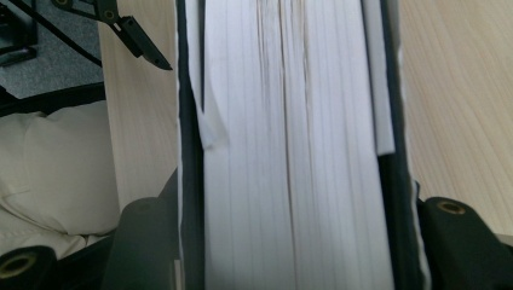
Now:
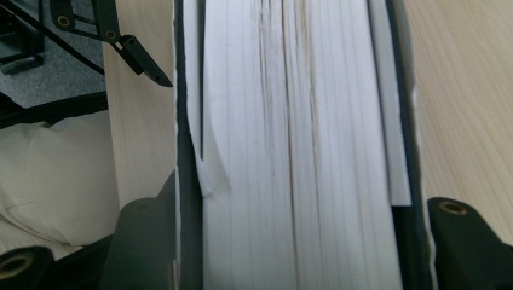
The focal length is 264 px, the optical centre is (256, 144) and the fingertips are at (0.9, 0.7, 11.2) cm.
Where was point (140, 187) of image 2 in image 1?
[141, 183]
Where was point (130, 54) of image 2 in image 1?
[128, 36]
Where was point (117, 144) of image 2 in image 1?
[115, 134]
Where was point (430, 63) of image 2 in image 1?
[423, 52]
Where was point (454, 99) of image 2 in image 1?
[446, 88]
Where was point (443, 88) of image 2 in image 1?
[436, 77]
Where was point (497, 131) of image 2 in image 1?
[488, 120]
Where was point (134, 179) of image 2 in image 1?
[134, 174]
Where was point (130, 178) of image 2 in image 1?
[129, 172]
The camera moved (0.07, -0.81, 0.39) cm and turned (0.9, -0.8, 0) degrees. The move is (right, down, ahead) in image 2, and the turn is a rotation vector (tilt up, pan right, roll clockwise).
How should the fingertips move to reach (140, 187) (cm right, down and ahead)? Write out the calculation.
In image 1: (141, 183)
Lens distortion: small
Corrected for the turn = (141, 183) rotated by (-0.9, 0.8, 0) degrees = (145, 187)
Disparity in x = 145 - 140 = 5 px, too small to triangulate
Depth ≈ 26.0 cm
Right of the camera = (x - centre x) · depth / focal length = (140 - 256) · 26.0 / 264 = -11.4 cm
Down from the camera = (y - centre y) · depth / focal length = (187 - 144) · 26.0 / 264 = 4.2 cm
From the fingertips = (right, down, depth) - fingertips = (-11.4, 4.2, 26.0) - (0.9, 0.7, 11.2) = (-12.3, 3.5, 14.8) cm
Between the fingers? no
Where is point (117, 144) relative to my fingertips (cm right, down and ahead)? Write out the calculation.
In image 1: (115, 134)
Lens distortion: small
Corrected for the turn = (115, 134) rotated by (-0.9, 0.8, 0) degrees = (120, 138)
Disparity in y = 138 - 144 = -6 px, too small to triangulate
Depth ≈ 27.1 cm
Right of the camera = (x - centre x) · depth / focal length = (117 - 256) · 27.1 / 264 = -14.3 cm
Down from the camera = (y - centre y) · depth / focal length = (144 - 144) · 27.1 / 264 = 0.0 cm
From the fingertips = (right, down, depth) - fingertips = (-14.3, 0.0, 27.1) - (0.9, 0.7, 11.2) = (-15.2, -0.7, 15.9) cm
Between the fingers? no
